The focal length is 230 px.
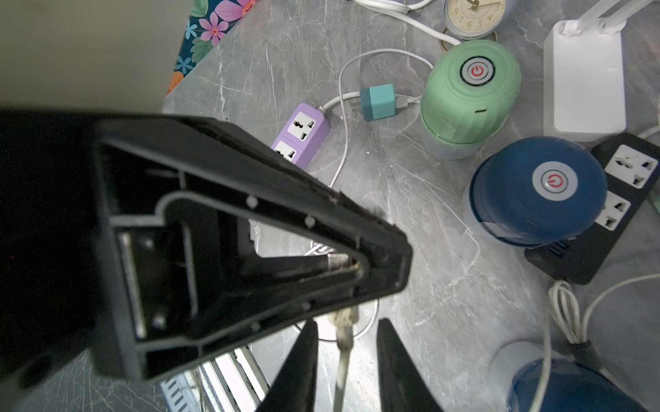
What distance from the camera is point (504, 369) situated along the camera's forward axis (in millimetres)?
241

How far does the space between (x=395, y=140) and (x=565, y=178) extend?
0.193 metres

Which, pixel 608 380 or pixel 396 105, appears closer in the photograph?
pixel 608 380

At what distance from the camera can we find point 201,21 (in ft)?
1.511

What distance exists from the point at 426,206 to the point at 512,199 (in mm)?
124

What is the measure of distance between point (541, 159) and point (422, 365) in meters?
0.237

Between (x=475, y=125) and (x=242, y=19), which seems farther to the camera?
(x=242, y=19)

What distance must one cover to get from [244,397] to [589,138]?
52.3cm

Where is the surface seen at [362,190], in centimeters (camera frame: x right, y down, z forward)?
(3.3, -1.3, 32.9)

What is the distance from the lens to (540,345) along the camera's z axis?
0.816 feet

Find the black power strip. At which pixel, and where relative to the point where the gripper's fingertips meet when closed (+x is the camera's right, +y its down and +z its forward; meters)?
(571, 257), offset (0.234, 0.004, 0.139)

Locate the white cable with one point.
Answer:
(341, 371)

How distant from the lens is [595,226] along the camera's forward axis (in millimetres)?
234

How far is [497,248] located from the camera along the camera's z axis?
10.90 inches

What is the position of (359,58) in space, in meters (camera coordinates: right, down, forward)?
(0.031, -0.214, 0.373)

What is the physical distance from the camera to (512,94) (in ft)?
0.664

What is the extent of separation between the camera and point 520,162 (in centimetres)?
18.6

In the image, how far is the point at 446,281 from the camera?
28.3cm

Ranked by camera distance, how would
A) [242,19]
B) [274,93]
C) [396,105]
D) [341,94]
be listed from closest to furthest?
[396,105], [341,94], [274,93], [242,19]
